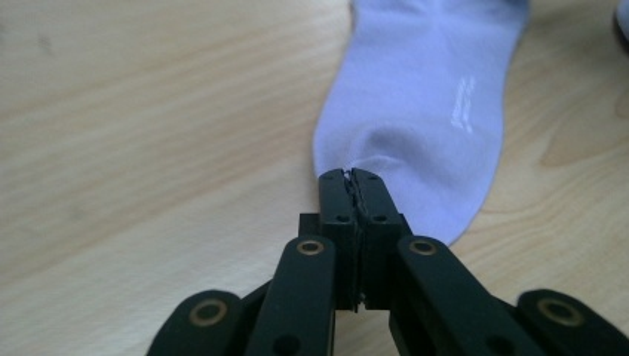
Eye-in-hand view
the spot at (512, 192) distance to camera ... 13.6 cm.
true distance the spot at (512, 192) to the spot at (466, 230) ... 3.7 cm.
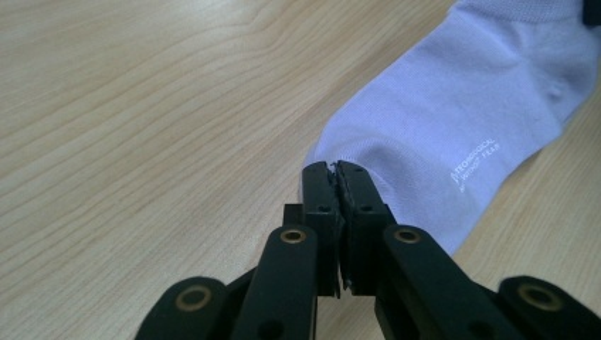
the spot at (364, 299) distance to camera ... 13.5 cm.
true distance the spot at (364, 299) to the spot at (391, 173) ... 5.8 cm.
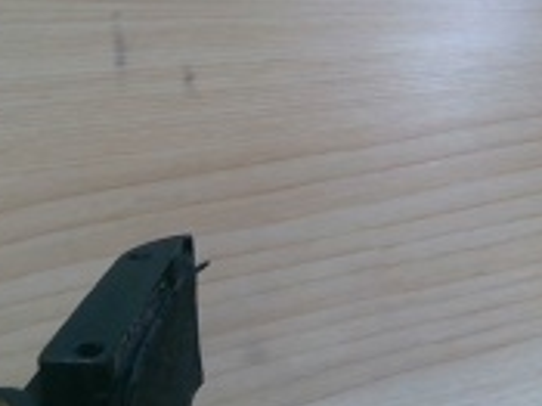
the spot at (289, 243) distance to camera ... 18.3 cm.
true distance the spot at (515, 376) to the spot at (360, 199) ... 6.5 cm.
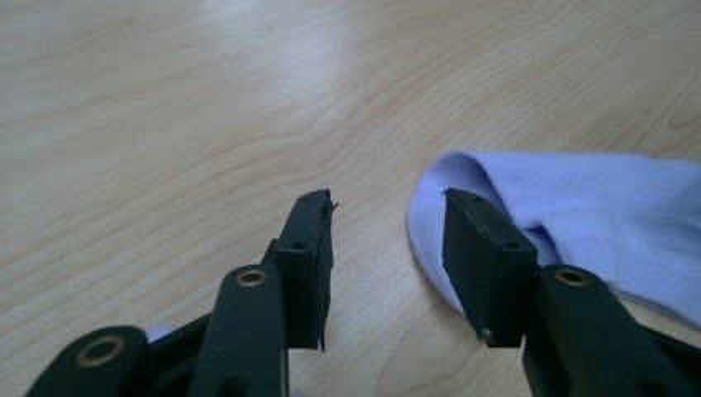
the spot at (516, 71) distance to camera ... 22.5 cm.
true distance the spot at (136, 85) to the spot at (483, 133) ... 20.2 cm.
